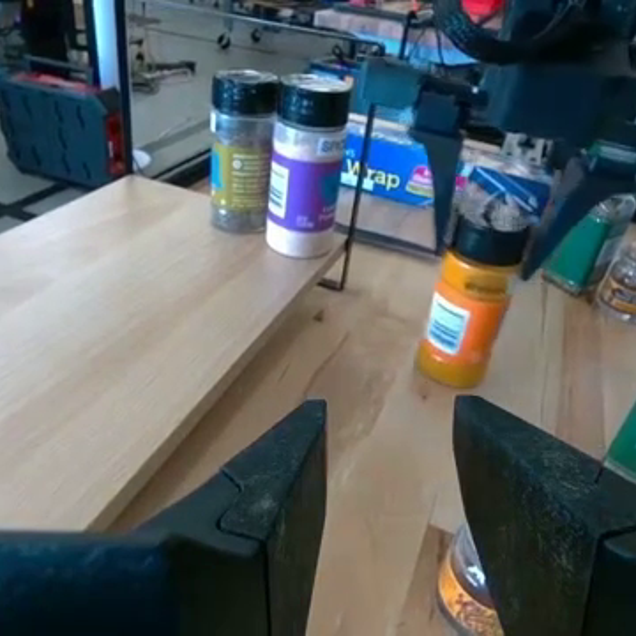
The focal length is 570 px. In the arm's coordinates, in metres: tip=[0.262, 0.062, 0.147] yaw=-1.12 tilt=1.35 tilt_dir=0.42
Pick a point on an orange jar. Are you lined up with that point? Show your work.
Orange jar: pixel (465, 304)
Where the gripper would land if lowered vertically: below the picture
Gap right in the picture ≈ 0.077 m
Gap up in the picture ≈ 0.205 m
Picture right, in the arm's axes = (cos(yaw), sin(yaw)) = (cos(-1.12), sin(-1.12)) = (0.436, -0.900)
Picture up, in the arm's axes = (-sin(yaw), cos(yaw)) = (0.900, 0.436)
Move = gap right · picture right + gap up · picture up = 0.077 · (0.436, -0.900) + 0.205 · (0.900, 0.436) = (0.218, 0.020) m
Target = tip + move = (0.262, 0.062) + (0.218, 0.020) = (0.480, 0.082) m
Length of the move = √(0.218² + 0.020²) = 0.219 m
Lined up (within 0.02 m)? 0.219 ≥ 0.02, so no
